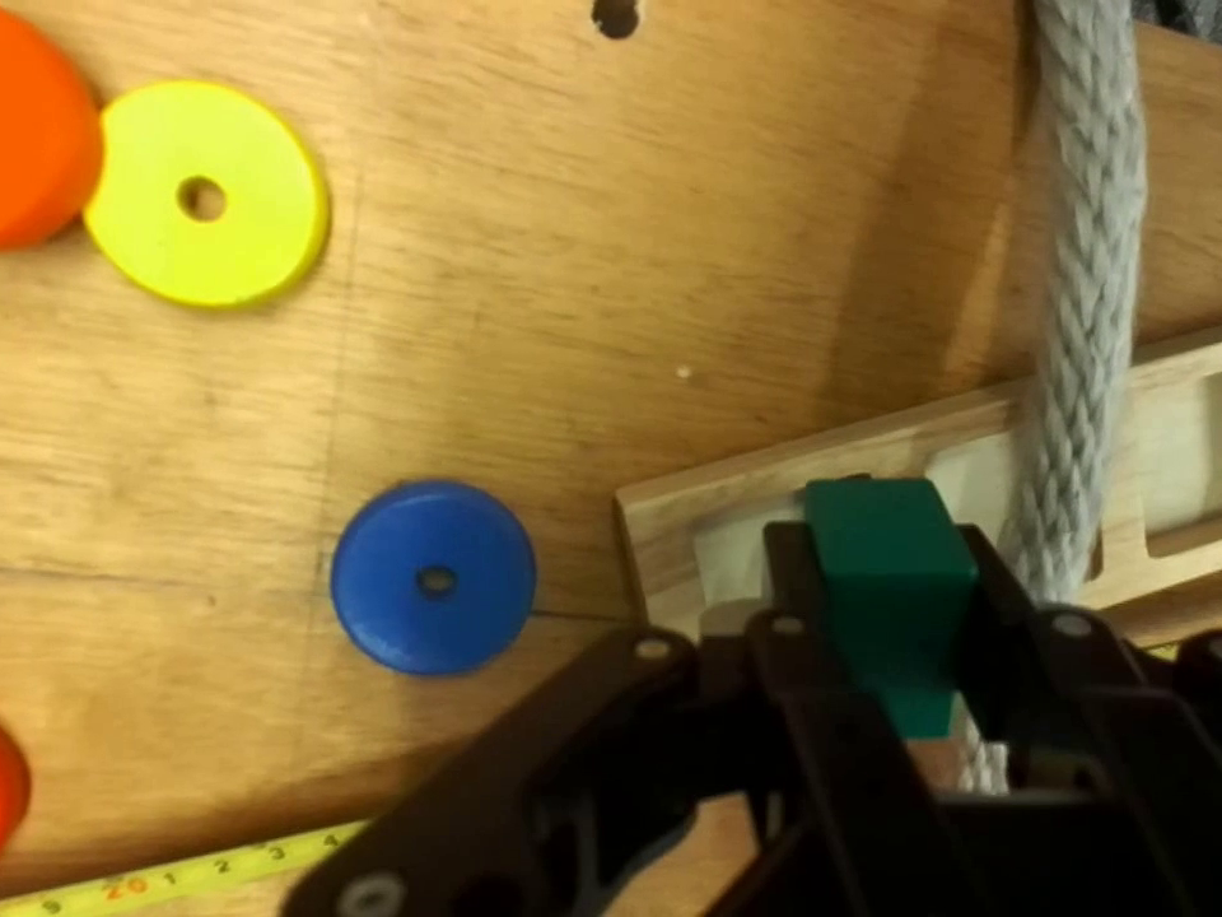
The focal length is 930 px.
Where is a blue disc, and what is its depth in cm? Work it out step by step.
Location: (434, 555)
Opposite edges: (331, 577), (535, 577)
Size in the image = 535 - 331 = 204 px
Real size ≈ 3.6 cm
Distance from the camera = focal length * real size / size in the image = 930 * 3.6 / 204 = 16.4 cm
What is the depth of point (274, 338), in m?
0.165
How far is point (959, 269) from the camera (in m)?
0.194
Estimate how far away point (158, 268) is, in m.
0.150
